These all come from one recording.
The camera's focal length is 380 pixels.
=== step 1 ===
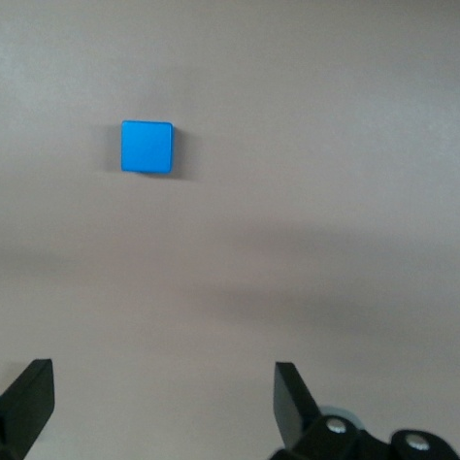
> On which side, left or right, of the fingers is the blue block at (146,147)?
left
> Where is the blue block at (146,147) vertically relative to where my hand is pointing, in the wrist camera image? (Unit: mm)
121 mm up
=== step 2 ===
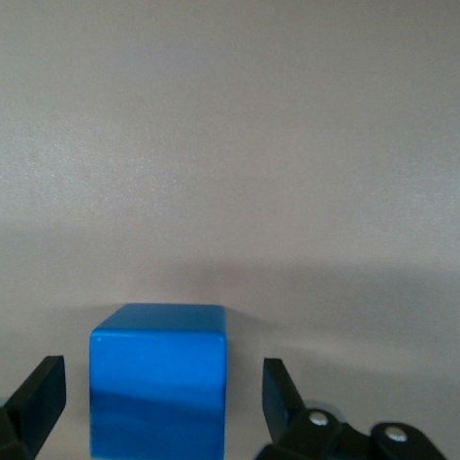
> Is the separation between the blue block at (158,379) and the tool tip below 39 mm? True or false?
true
